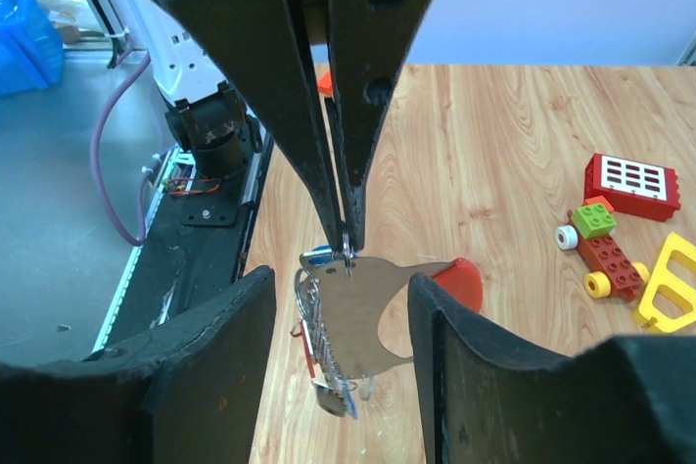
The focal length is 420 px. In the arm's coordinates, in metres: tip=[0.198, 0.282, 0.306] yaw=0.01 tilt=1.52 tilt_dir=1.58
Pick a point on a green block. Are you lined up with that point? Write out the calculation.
Green block: pixel (594, 221)
Where the gripper would land, going straight down: (345, 351)
Gap right in the image ≈ 0.268 m
Gap up in the image ≈ 0.208 m
Image right, in the arm's axes = (cos(yaw), sin(yaw)) = (cos(0.01), sin(0.01)) = (1.000, 0.010)
Image up, in the arm's axes = (-sin(yaw), cos(yaw)) = (-0.010, 1.000)
Move = gap right × image right + gap up × image up = 0.268 × (1.000, 0.010) + 0.208 × (-0.010, 1.000) = (0.266, 0.211) m
Target = tip + move = (0.198, 0.282) + (0.266, 0.211) = (0.464, 0.493) m
Length of the move = √(0.266² + 0.211²) = 0.340 m
Lined up (within 0.02 m)? 0.340 ≥ 0.02, so no
